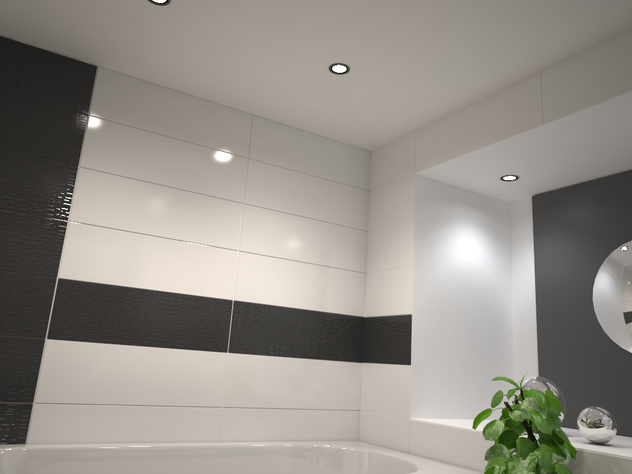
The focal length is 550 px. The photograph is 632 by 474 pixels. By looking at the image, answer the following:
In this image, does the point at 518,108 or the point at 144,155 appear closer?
the point at 518,108

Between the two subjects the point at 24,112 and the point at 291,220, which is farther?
the point at 291,220

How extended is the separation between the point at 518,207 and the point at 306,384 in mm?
1810

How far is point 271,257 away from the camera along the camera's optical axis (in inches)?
126

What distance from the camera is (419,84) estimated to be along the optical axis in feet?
9.31

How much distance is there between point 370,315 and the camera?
3402 millimetres

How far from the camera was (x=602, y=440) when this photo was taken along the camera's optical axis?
2.27 metres

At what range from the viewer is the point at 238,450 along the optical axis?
9.13ft

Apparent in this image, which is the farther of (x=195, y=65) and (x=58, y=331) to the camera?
(x=195, y=65)

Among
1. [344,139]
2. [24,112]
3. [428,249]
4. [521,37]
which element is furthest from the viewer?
[344,139]

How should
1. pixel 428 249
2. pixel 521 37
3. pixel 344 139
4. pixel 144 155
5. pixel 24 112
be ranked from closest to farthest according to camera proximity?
pixel 521 37 → pixel 24 112 → pixel 144 155 → pixel 428 249 → pixel 344 139

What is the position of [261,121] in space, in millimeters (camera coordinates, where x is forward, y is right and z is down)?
(3330, -329, -591)

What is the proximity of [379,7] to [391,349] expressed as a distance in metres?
1.88

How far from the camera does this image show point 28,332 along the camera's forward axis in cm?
247

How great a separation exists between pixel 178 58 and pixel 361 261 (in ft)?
5.46

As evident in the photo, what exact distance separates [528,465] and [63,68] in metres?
2.74

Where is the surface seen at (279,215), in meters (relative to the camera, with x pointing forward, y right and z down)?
(3.27, -0.22, -0.02)

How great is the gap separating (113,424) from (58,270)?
30.5 inches

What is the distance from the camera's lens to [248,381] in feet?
9.76

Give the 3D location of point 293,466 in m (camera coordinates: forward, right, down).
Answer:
(2.91, -0.12, 1.31)

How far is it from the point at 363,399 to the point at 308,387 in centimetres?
37

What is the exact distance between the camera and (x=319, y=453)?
2.97m

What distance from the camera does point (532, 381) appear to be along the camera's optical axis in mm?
2651
